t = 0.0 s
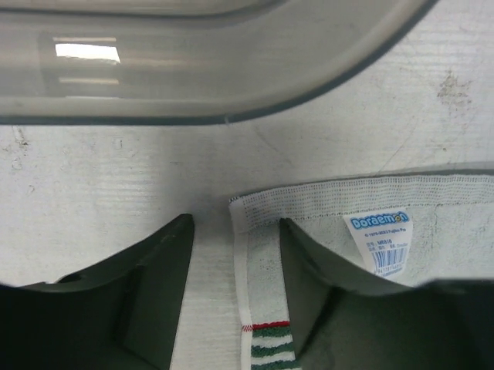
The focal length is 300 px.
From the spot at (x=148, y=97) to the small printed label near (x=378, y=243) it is 137 millimetres.
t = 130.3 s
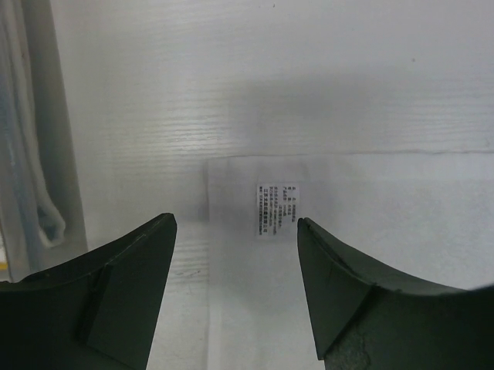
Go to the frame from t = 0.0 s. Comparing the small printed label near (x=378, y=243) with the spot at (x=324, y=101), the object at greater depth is the small printed label near (x=378, y=243).
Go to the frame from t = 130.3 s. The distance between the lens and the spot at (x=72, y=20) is 168 millimetres.
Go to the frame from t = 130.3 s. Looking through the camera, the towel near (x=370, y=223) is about 188 millimetres away.
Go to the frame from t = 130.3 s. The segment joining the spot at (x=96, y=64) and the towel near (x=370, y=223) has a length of 189 millimetres.
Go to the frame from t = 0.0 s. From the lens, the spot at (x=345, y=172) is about 150 millimetres away.
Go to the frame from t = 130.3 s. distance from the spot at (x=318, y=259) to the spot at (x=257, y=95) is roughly 106 millimetres
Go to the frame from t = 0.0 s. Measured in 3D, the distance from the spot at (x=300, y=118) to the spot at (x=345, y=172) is 36 millimetres.
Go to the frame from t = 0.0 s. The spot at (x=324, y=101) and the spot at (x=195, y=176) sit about 68 millimetres from each other.
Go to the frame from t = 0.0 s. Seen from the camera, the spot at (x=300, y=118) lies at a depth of 137 millimetres.
